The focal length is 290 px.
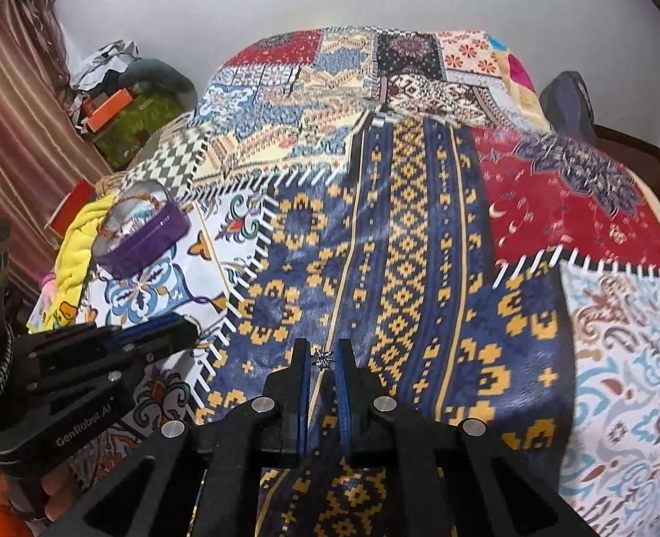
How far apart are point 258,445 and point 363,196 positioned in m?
0.166

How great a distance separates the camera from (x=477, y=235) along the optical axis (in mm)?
149

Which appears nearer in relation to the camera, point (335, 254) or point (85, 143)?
point (335, 254)

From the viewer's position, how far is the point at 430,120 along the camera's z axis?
0.201 m

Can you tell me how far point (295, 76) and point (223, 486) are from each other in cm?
67.4

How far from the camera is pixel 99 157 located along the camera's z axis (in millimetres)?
1282

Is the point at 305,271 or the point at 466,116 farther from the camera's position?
the point at 466,116

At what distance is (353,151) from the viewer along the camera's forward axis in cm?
20.2

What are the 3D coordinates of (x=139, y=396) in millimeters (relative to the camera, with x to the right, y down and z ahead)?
(-126, 84, 146)

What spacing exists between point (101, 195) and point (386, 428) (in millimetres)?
1143

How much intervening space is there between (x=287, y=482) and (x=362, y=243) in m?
0.144

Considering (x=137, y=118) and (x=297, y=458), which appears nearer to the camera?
(x=297, y=458)

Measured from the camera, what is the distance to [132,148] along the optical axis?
1254 mm

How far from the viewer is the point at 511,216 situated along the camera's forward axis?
14.0 cm

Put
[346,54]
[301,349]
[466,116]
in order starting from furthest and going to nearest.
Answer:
[346,54] → [466,116] → [301,349]

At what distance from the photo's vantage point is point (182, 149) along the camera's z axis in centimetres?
29.1

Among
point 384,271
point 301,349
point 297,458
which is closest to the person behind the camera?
point 297,458

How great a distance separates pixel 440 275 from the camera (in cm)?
14.9

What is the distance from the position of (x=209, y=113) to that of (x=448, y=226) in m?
0.532

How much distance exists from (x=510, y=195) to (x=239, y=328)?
0.611 feet

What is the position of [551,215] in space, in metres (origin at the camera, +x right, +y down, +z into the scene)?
(0.118, -0.029, 0.119)

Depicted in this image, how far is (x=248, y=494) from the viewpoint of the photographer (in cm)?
4.5

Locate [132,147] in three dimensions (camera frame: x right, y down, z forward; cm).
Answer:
(-111.0, -70.3, 124.9)
